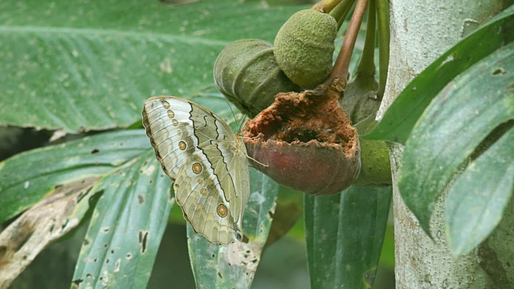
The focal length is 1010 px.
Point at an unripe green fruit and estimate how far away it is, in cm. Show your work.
Pixel: (250, 75)
Opposite edges: (222, 50), (274, 98)
Apparent size = √((274 - 222)² + (98 - 50)²) = 71 px
Actual size ≈ 3.3 cm
Distance = focal length · actual size / apparent size = 1010 · 3.3 / 71 = 46.9 cm
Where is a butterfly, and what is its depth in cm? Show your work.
Pixel: (201, 165)
Opposite edges: (165, 96), (239, 239)
Apparent size = √((239 - 165)² + (239 - 96)²) = 161 px
Actual size ≈ 7.7 cm
Distance = focal length · actual size / apparent size = 1010 · 7.7 / 161 = 48.3 cm
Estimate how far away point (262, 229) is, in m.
0.551
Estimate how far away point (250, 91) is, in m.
0.468
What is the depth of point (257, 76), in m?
0.463
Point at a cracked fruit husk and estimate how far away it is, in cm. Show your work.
Pixel: (305, 142)
Opposite edges: (254, 118), (360, 167)
Apparent size = √((360 - 254)² + (167 - 118)²) = 117 px
Actual size ≈ 5.0 cm
Distance = focal length · actual size / apparent size = 1010 · 5.0 / 117 = 43.2 cm
